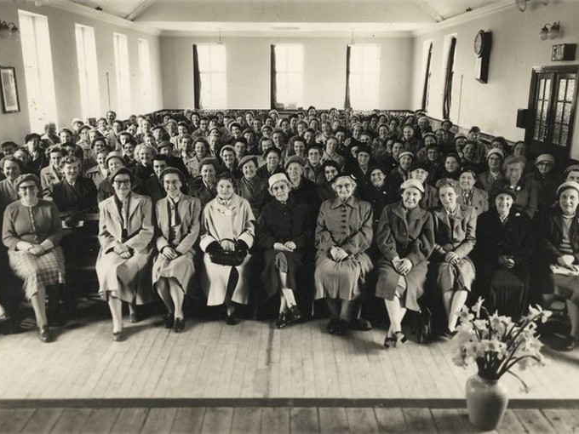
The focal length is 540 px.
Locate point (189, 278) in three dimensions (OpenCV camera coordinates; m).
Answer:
(-0.84, 0.52, 4.57)

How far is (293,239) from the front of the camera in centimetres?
476

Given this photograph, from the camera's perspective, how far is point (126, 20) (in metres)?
13.1

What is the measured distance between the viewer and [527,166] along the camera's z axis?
22.9 ft

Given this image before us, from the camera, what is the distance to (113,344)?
4.27 m

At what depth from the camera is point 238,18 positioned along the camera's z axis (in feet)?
43.7

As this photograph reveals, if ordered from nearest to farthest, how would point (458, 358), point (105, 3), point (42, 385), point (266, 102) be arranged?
point (458, 358), point (42, 385), point (105, 3), point (266, 102)

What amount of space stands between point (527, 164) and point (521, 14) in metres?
3.26

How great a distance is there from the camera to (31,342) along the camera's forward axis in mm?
4278

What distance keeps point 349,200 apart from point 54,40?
738 cm

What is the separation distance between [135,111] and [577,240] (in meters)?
12.6

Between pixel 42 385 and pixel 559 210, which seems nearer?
pixel 42 385

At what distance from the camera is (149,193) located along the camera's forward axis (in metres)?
5.68

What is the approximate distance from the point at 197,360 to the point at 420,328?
1759mm

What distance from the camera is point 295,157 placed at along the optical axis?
222 inches

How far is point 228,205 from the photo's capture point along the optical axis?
15.7ft

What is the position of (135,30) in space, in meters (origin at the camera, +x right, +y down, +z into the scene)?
(-4.17, -5.07, 14.79)

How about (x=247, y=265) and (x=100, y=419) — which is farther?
(x=247, y=265)

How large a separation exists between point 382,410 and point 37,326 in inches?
111

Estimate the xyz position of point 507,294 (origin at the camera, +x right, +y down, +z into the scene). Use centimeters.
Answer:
(171, 61, 426)

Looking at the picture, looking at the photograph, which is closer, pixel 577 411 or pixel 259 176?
pixel 577 411

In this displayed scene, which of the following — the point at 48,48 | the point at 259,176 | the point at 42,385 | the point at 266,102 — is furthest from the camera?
the point at 266,102

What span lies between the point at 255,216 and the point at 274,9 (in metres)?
9.36
